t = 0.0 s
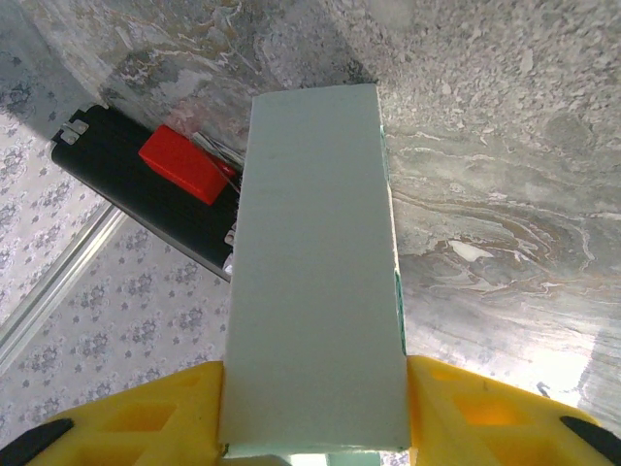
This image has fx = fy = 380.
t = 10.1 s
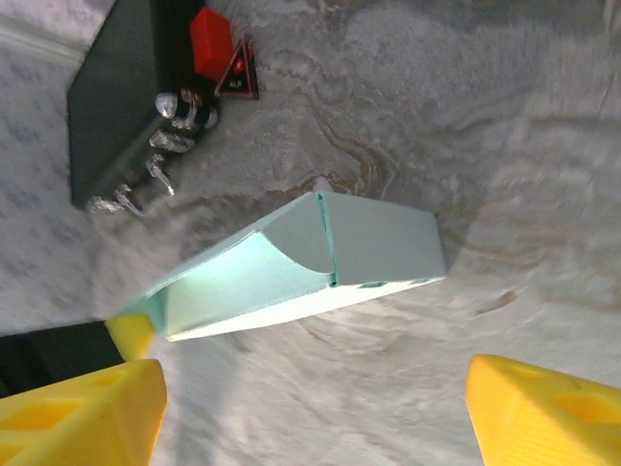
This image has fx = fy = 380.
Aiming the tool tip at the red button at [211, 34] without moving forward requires 9.9 centimetres left and 9.1 centimetres up.
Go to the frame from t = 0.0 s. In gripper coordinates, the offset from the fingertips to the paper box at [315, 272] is 0.0 centimetres left, 2.5 centimetres up and 0.9 centimetres forward.
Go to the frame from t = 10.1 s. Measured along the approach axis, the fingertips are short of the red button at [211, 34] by 35.3 centimetres.
